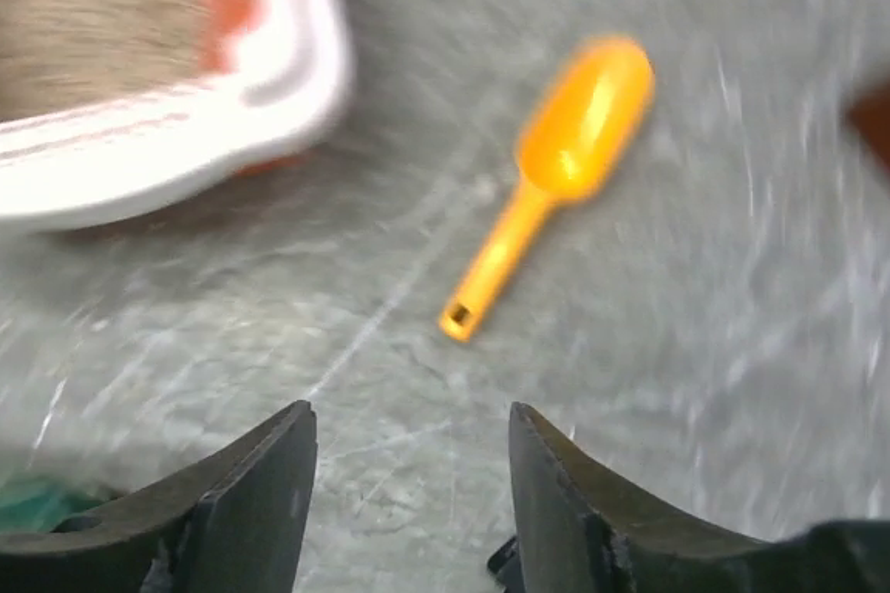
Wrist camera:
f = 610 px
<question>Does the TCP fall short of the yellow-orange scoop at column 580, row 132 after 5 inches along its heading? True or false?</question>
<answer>true</answer>
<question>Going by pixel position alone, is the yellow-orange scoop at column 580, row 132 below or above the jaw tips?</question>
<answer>above</answer>
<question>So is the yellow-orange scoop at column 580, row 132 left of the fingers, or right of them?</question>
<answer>right</answer>
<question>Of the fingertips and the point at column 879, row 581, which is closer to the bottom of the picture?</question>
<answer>the point at column 879, row 581</answer>
